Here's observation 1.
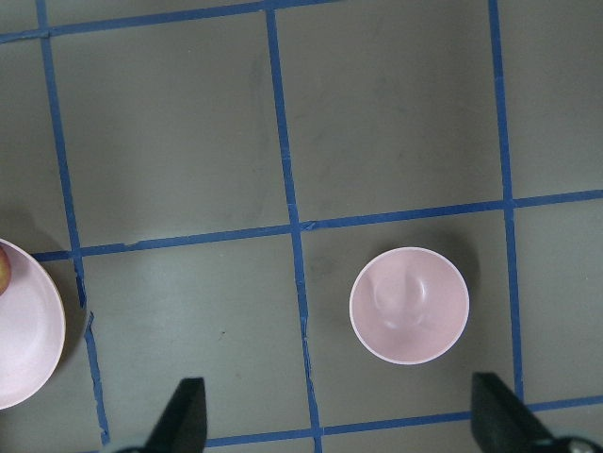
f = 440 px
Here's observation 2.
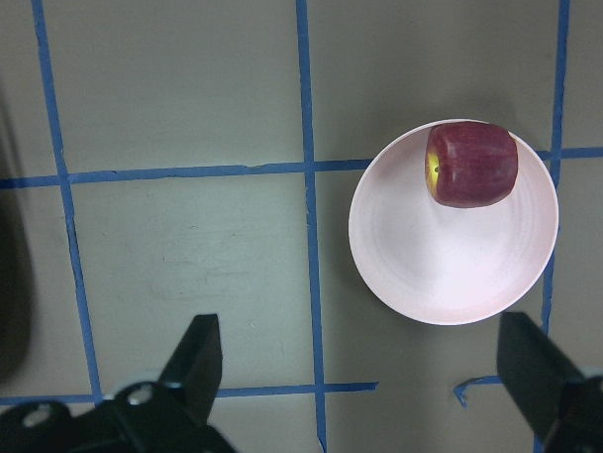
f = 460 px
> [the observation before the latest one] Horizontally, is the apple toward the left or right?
left
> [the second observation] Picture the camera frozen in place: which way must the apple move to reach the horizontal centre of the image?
left
